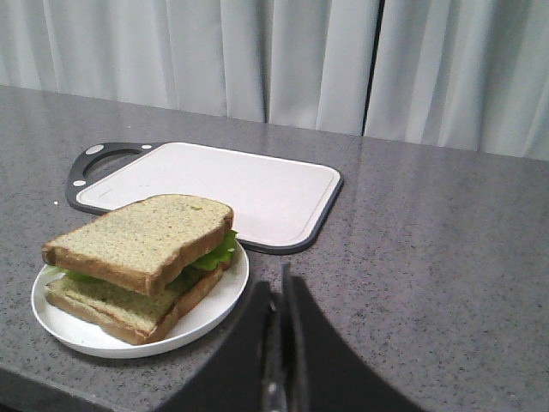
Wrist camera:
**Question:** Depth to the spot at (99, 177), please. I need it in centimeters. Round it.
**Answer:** approximately 59 centimetres

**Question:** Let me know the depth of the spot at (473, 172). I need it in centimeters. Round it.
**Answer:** approximately 66 centimetres

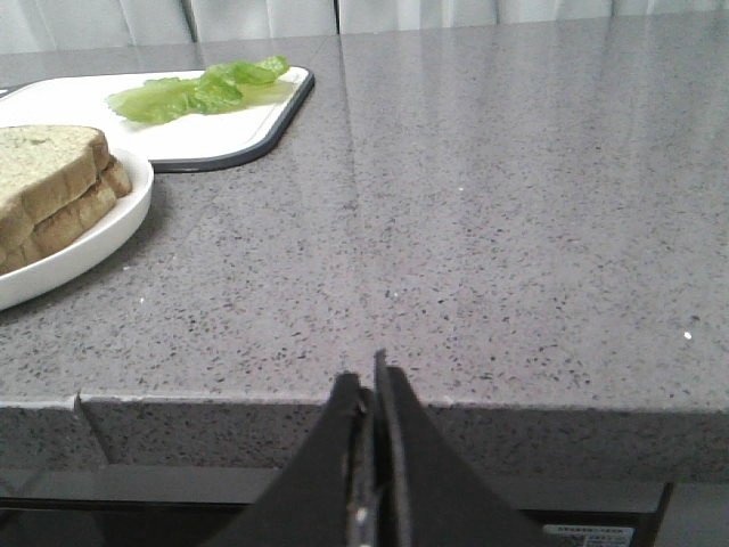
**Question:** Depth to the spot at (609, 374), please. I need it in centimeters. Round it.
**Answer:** approximately 20 centimetres

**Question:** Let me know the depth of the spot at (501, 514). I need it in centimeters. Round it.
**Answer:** approximately 7 centimetres

